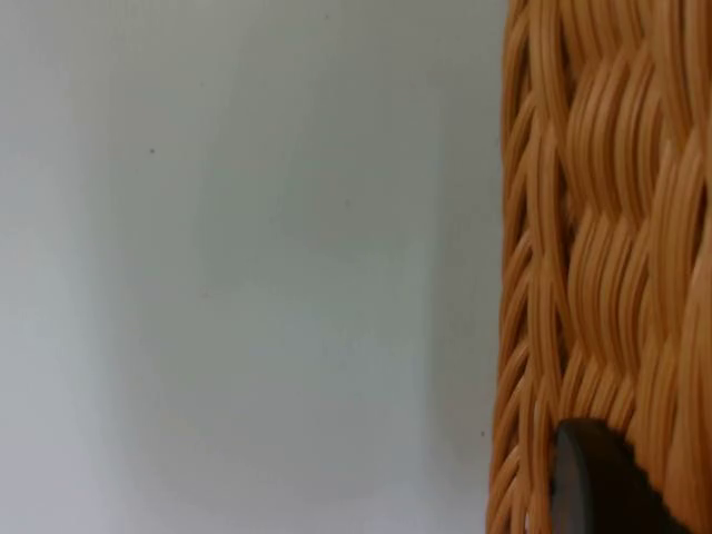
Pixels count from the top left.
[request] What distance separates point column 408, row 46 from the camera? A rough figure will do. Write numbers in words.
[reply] Twenty-five centimetres.
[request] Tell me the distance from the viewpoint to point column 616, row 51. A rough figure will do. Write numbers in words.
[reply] Thirteen centimetres.
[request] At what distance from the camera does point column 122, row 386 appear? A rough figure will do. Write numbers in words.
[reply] Twenty-three centimetres.
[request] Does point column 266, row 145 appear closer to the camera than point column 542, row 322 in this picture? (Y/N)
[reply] N.
